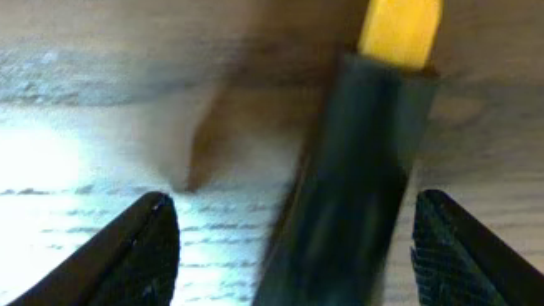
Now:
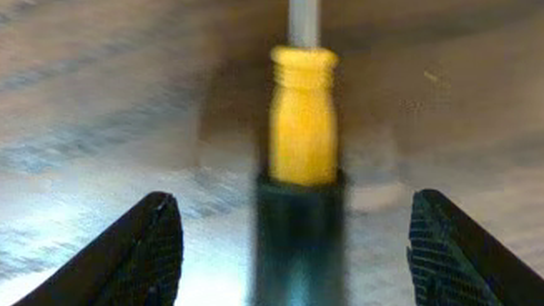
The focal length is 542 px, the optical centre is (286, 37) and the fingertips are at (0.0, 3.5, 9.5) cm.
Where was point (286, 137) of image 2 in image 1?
[388, 10]
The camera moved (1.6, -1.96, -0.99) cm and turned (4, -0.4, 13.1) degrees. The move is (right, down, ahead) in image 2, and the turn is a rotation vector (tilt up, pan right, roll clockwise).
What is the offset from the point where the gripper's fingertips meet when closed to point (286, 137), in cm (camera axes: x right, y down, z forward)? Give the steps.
In image 1: (388, 10)
Lens distortion: small
Corrected for the turn = (388, 10) rotated by (-4, 0.4, -13.1) degrees = (387, 25)
Shift in y = 25 - 137 = -112 px
Pixels from centre = 25 - 37 = -12 px
Depth = (focal length · move down - pixels from centre · move ahead) / shift = (542 · (-1.96) - (-12) · (-0.99)) / (-112) = (-1062.32 - 11.88) / (-112) = -1074.2 / (-112) = 9.6 cm
Right of the camera = (x - centre x) · depth / focal length = (286 - 286) · 9.6 / 542 = 0.0 cm
Down from the camera = (y - centre y) · depth / focal length = (137 - 37) · 9.6 / 542 = 1.8 cm
From the fingertips = (right, down, depth) - fingertips = (0.0, 1.8, 9.6) - (0.0, 3.5, 9.5) = (0.0, -1.7, 0.1) cm
Is that point where the fingertips would close? maybe
